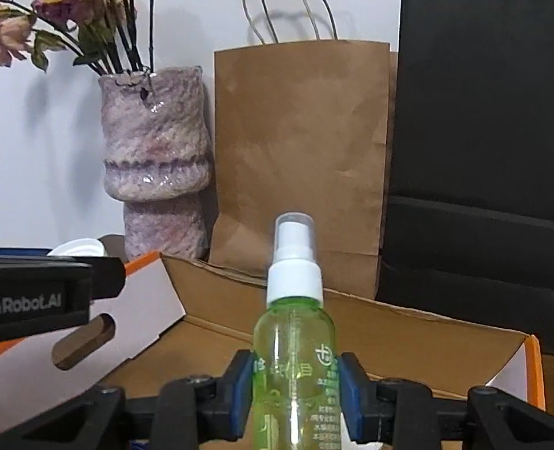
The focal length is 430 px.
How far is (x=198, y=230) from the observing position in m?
0.523

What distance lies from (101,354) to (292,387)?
9.77 inches

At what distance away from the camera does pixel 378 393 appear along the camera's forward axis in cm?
9.9

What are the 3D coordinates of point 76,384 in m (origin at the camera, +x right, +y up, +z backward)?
(-0.157, -0.120, -0.285)

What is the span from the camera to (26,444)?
5.8 cm

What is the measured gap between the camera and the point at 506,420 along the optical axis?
0.242 ft

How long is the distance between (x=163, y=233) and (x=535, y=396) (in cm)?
41.7

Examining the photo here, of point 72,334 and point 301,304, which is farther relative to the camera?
point 72,334

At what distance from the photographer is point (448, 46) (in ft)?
1.003

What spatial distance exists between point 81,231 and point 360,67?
559mm

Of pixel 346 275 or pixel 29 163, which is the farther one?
pixel 29 163

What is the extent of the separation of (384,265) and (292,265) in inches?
9.74

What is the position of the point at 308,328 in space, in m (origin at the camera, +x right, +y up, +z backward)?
(0.010, -0.033, -0.134)

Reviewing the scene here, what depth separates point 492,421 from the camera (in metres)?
0.069

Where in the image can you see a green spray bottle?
(296, 374)

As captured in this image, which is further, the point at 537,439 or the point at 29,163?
the point at 29,163

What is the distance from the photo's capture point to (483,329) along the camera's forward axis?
0.263 m

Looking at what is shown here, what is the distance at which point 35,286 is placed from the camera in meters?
0.098

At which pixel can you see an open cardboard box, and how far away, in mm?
(353, 323), 313 mm
